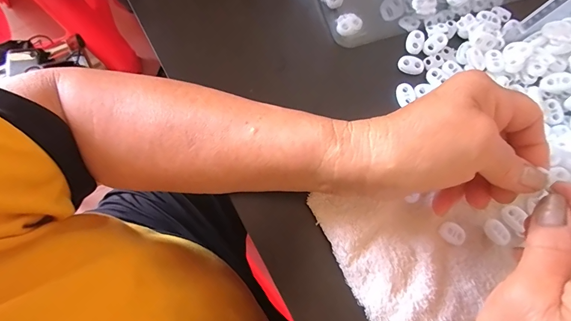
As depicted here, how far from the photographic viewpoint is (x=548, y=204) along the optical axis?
0.194 m

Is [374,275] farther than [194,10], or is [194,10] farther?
[194,10]

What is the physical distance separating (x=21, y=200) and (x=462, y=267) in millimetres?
300

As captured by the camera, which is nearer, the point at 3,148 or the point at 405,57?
the point at 3,148

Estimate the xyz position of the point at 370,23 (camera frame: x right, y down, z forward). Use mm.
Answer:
(78, -125, 309)

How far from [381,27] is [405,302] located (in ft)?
0.763

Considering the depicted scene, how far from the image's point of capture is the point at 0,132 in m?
0.194

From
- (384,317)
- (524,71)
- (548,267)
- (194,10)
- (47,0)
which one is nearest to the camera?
(548,267)

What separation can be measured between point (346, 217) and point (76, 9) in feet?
3.414

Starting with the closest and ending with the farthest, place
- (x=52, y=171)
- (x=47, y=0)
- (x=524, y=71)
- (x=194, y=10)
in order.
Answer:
(x=52, y=171), (x=524, y=71), (x=194, y=10), (x=47, y=0)

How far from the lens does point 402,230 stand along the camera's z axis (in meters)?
0.260

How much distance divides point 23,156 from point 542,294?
0.954 ft

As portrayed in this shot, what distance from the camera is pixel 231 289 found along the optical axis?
0.336 meters

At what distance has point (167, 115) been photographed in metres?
0.225

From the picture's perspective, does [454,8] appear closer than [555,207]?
No

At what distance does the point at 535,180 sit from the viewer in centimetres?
19.9

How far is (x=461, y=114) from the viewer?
0.582 feet

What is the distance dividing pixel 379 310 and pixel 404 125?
142 millimetres

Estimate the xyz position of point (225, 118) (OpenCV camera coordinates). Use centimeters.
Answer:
(-3.9, -2.7, 21.9)

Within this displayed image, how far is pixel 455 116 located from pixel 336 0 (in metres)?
0.188

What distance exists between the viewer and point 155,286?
0.752 feet

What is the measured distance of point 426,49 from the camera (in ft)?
0.994

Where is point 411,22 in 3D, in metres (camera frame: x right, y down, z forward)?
(0.112, -0.122, 0.299)
